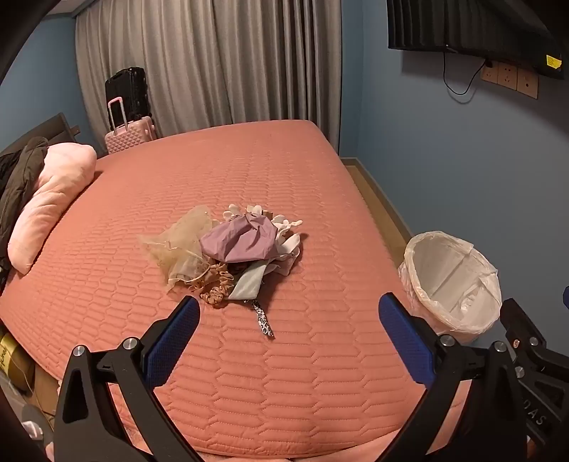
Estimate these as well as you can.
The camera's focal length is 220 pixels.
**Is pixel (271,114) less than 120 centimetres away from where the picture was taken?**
nope

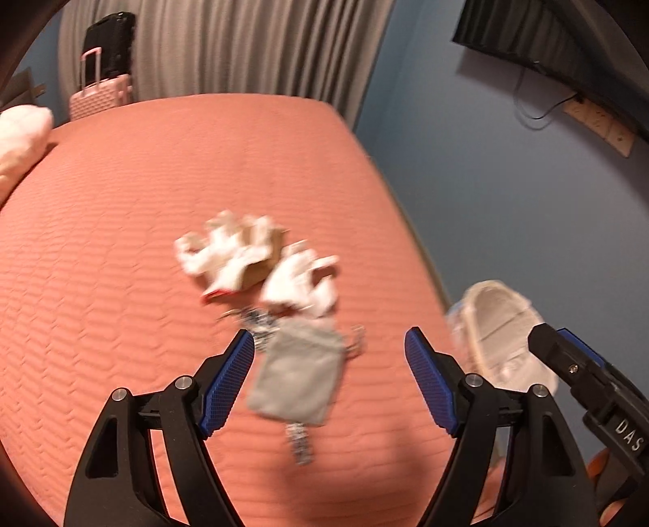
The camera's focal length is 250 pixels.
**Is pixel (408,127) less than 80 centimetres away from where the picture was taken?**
nope

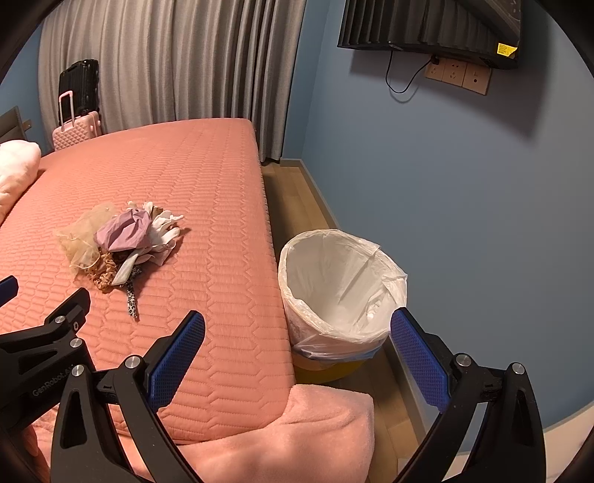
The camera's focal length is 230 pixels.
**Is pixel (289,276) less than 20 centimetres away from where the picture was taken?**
nope

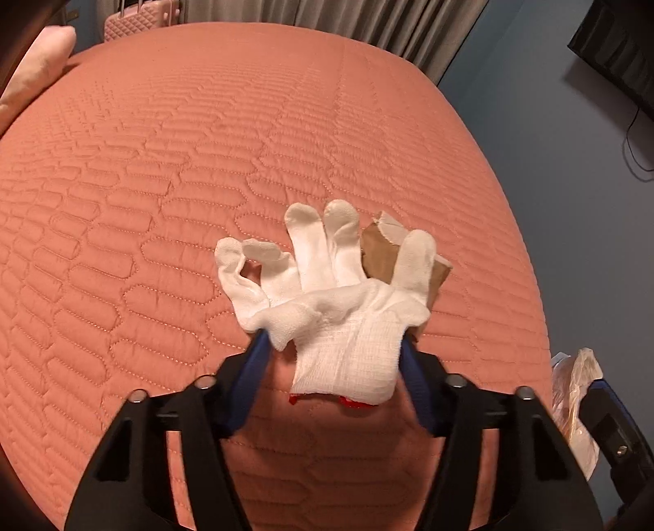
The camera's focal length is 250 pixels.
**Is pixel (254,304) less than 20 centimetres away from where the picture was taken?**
yep

